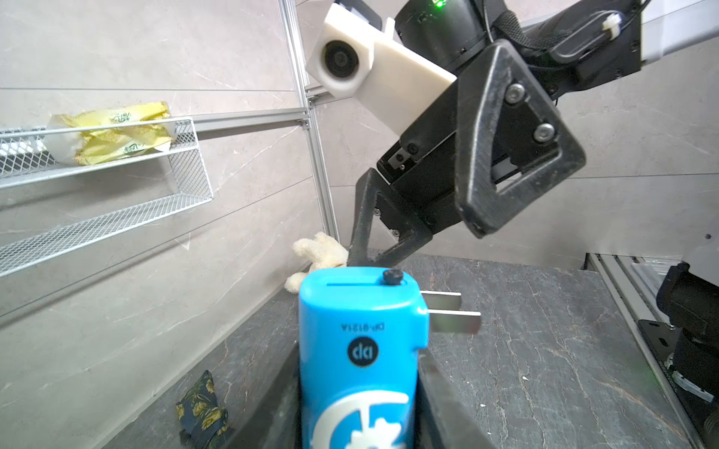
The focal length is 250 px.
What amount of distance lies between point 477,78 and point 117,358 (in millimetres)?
619

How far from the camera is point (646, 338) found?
390mm

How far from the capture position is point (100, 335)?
0.40 m

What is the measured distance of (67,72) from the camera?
0.37 m

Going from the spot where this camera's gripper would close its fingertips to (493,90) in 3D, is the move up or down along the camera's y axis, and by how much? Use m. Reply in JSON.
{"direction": "up", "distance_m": 0.097}

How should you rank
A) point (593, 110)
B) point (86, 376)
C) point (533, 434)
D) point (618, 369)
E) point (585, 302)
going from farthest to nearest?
point (593, 110), point (585, 302), point (86, 376), point (618, 369), point (533, 434)

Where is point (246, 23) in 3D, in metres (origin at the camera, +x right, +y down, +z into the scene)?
(-0.282, -0.449, 0.630)

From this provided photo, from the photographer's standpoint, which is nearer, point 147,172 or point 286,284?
point 147,172

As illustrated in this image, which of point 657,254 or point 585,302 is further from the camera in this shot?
point 657,254

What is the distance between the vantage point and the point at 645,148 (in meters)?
0.51

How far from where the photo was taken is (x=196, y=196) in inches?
18.43

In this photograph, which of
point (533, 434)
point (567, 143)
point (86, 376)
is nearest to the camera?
point (567, 143)

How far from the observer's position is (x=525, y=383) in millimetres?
365

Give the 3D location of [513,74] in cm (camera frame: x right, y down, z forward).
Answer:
(6.6, -5.5, 10.7)

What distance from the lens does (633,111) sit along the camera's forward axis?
1.652 feet

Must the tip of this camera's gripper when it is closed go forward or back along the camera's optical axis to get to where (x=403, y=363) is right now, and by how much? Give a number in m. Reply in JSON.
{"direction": "back", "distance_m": 0.025}

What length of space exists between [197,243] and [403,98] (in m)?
0.55

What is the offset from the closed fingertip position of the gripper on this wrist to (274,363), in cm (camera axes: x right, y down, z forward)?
(-15.9, 21.1, 37.4)

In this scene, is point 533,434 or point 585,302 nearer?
point 533,434

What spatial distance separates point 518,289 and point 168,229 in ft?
2.39

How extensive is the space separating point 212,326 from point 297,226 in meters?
0.33

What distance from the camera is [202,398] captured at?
389 millimetres

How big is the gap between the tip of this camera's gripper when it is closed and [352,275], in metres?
0.03

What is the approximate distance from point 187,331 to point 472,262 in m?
0.67

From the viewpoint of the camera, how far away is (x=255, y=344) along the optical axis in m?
0.52

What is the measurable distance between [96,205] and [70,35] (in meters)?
0.24

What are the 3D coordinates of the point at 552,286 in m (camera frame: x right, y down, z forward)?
(0.411, 0.145, 0.532)
